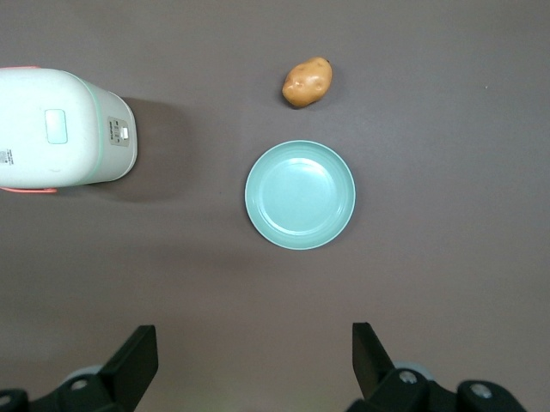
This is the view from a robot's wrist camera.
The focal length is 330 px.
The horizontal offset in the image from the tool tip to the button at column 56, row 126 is 28.7 centimetres left.
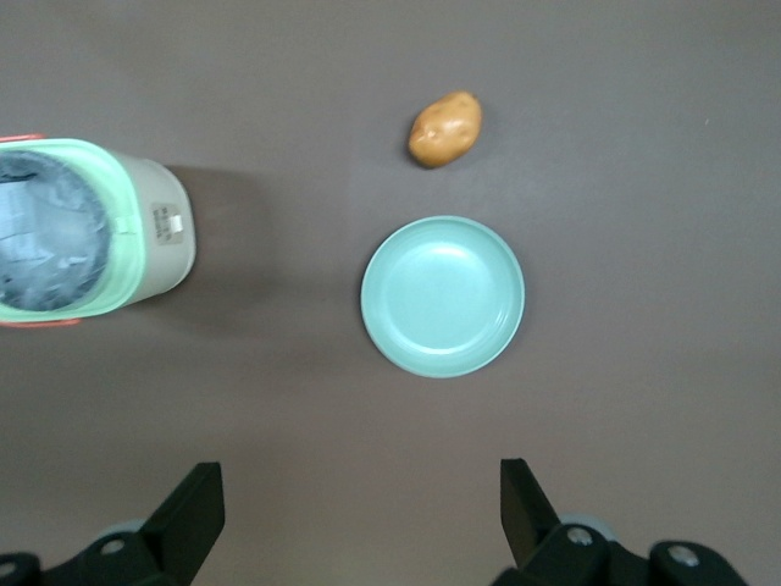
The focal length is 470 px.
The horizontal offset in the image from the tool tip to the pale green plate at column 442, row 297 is 6.5 centimetres right.
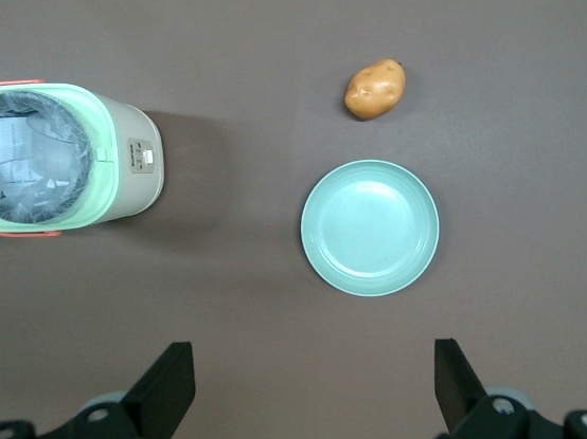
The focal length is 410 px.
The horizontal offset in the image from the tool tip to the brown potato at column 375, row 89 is 5.0 centimetres right.
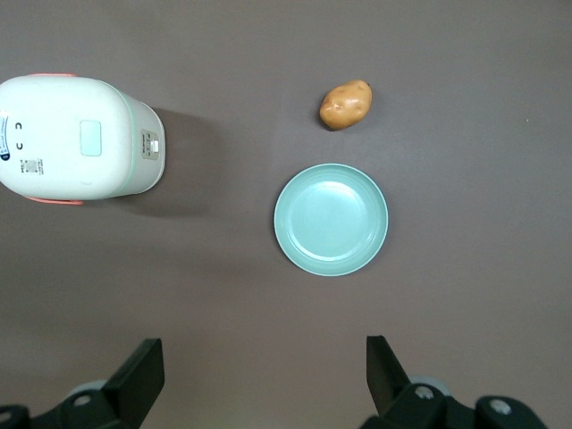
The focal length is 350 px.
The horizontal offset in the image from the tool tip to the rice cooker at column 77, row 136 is 26.4 centimetres left.
